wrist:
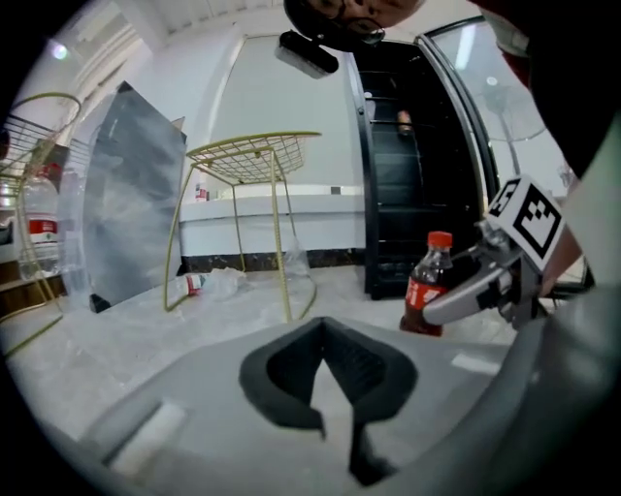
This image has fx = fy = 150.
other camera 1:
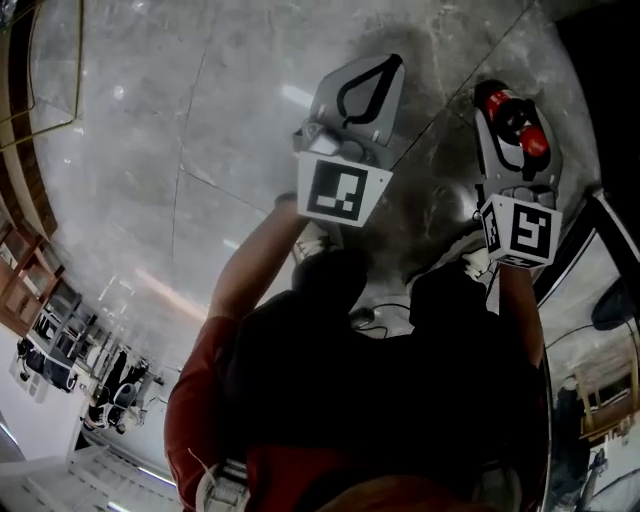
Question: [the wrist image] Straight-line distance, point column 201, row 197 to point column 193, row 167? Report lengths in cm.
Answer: That's roughly 44.3 cm.

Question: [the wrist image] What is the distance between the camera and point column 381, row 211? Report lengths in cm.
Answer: 48.6 cm or so.

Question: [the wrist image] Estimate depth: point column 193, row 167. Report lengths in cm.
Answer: It's about 33.6 cm away.

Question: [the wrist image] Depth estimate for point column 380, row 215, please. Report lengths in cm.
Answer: Estimated at 48.8 cm.

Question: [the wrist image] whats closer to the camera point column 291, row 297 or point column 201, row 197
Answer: Point column 291, row 297 is the nearer one.

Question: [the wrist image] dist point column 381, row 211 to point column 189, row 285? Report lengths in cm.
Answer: Roughly 69.0 cm in a straight line.

